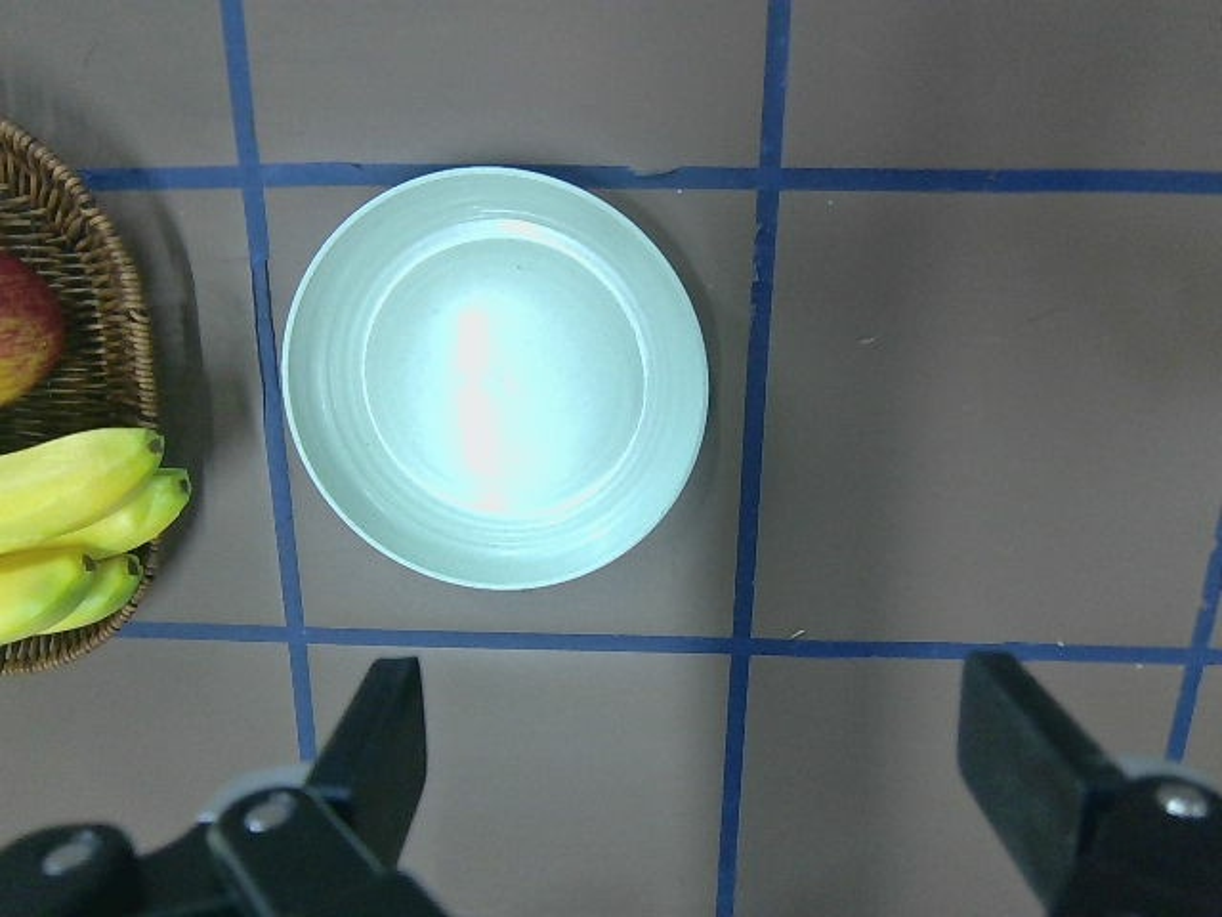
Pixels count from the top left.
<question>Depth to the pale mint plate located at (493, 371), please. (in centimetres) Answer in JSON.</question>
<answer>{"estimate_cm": 42.7}</answer>
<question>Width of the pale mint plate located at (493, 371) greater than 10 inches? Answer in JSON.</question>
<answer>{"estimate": false}</answer>
